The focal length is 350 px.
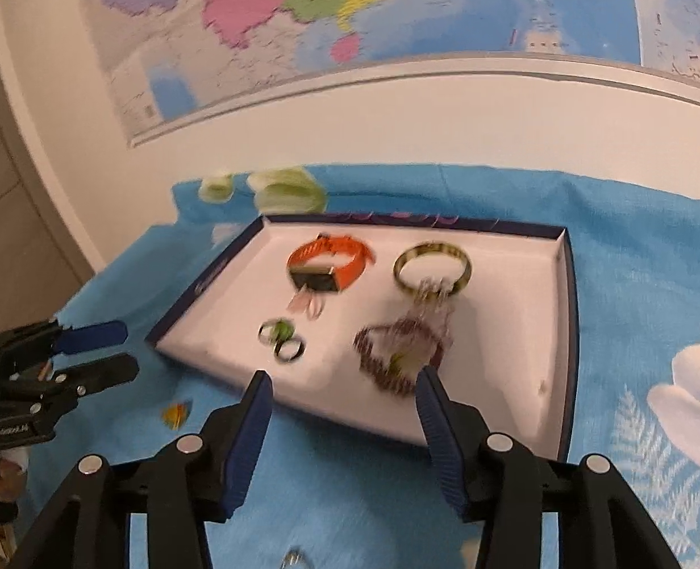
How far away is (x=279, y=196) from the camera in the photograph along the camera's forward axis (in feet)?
1.409

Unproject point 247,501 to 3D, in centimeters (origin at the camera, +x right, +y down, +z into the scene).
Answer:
(-5.7, 12.2, 16.3)

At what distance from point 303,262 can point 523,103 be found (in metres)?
0.249

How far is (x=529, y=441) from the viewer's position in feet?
0.501

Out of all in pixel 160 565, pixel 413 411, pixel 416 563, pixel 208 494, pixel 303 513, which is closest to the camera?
pixel 160 565

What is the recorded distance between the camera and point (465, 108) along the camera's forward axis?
0.280m

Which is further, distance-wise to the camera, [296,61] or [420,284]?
[296,61]

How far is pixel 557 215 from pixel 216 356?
31.7cm

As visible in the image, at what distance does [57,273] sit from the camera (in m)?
0.953

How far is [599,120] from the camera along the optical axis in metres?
0.220

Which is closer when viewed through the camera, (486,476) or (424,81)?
(486,476)

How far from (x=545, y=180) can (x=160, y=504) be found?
1.106 feet

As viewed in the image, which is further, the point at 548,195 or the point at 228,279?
the point at 228,279

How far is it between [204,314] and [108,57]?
0.553 meters

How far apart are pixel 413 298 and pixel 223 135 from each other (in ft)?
1.196

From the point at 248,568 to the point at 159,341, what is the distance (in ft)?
0.632

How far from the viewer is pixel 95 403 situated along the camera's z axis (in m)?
0.239

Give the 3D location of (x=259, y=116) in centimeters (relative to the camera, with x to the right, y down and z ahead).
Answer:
(-11.2, -21.0, 39.0)

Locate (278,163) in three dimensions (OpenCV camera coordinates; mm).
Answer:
(-92, -156, 426)

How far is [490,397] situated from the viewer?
18.0 centimetres

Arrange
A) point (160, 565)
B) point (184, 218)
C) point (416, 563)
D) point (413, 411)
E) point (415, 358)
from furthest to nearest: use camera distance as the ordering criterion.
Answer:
point (184, 218)
point (415, 358)
point (413, 411)
point (416, 563)
point (160, 565)

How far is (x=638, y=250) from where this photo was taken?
236mm

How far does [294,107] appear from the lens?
0.361m
